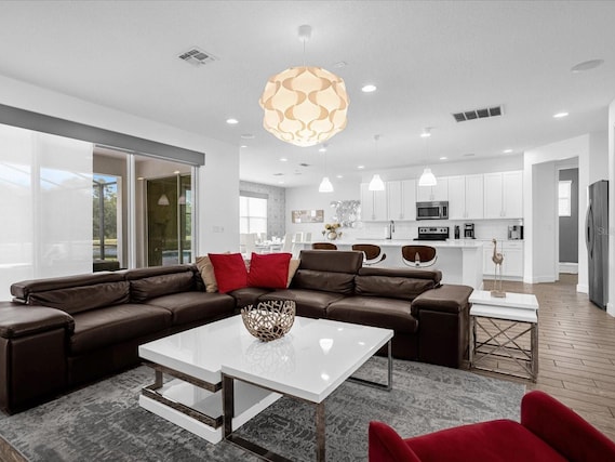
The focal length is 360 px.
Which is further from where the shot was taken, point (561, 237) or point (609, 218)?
point (561, 237)

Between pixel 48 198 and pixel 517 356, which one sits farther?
pixel 48 198

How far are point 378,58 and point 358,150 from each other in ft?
12.4

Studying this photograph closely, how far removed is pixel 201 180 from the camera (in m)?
5.90

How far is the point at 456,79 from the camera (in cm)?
381

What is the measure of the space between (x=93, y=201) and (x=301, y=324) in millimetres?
3395

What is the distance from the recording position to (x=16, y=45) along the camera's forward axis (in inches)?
116

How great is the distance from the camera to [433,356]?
2932 millimetres

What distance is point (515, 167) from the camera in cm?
794

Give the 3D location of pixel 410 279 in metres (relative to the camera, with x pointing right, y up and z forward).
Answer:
(1.02, -0.48, 3.59)

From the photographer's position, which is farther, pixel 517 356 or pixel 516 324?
pixel 516 324

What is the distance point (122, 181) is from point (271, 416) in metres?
4.15

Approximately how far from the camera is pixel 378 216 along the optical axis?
9.21 m

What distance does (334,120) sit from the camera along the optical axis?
2.49 meters

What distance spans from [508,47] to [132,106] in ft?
13.8

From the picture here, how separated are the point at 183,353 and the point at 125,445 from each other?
518 millimetres

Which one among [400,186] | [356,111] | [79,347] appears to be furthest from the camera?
[400,186]

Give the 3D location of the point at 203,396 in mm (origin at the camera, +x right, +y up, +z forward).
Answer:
(-632, -1004, 2131)

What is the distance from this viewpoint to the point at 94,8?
2477 mm

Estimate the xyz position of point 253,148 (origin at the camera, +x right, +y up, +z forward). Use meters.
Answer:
(-1.05, 1.58, 6.79)

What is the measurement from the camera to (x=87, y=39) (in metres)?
2.88

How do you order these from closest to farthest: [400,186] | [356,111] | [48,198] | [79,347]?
[79,347]
[48,198]
[356,111]
[400,186]

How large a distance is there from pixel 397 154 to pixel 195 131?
13.5ft
